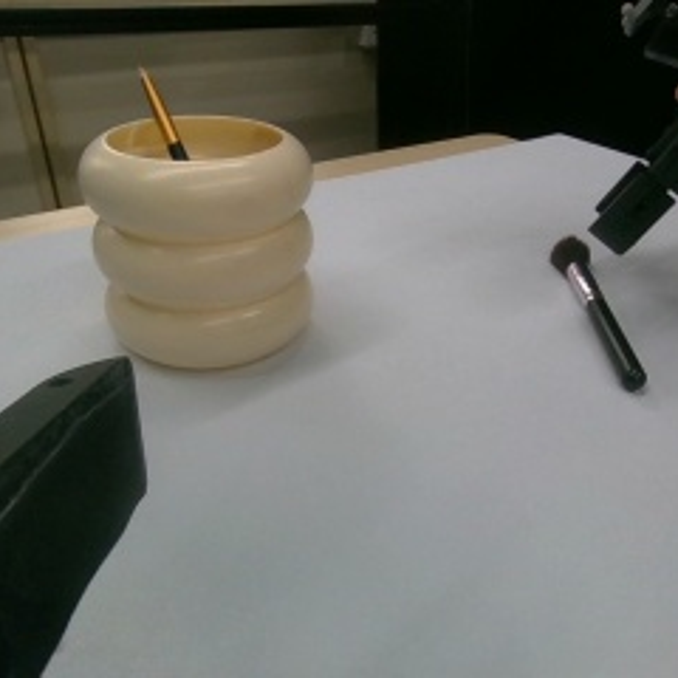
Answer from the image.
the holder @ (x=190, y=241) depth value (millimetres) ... 254
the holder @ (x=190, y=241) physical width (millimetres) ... 97
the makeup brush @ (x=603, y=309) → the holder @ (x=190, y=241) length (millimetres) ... 226
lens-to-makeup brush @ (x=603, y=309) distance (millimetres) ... 344
